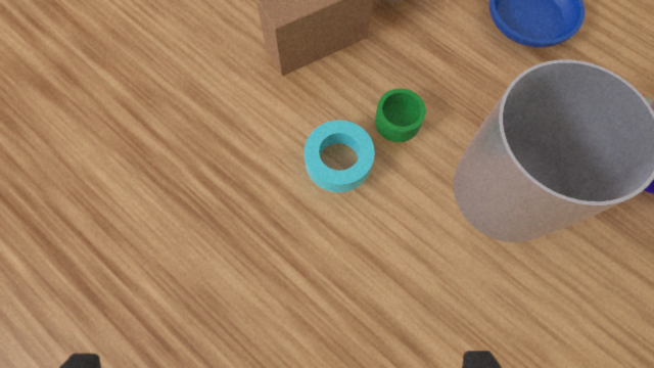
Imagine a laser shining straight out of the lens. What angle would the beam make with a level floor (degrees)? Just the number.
70
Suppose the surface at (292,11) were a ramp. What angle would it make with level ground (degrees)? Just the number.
0
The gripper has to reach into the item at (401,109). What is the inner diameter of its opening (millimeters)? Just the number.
31
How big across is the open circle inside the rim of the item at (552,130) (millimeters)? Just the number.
89
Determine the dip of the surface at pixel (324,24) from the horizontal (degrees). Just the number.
90
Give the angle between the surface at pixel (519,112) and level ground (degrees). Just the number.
88
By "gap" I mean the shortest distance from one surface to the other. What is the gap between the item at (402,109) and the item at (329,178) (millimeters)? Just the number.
15
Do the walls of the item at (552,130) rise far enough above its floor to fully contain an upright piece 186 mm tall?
No
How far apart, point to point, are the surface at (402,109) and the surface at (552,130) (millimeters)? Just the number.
116
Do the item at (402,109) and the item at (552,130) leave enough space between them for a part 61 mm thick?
No
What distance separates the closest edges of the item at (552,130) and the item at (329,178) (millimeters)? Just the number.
65
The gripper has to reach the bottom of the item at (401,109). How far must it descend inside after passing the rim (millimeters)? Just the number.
17
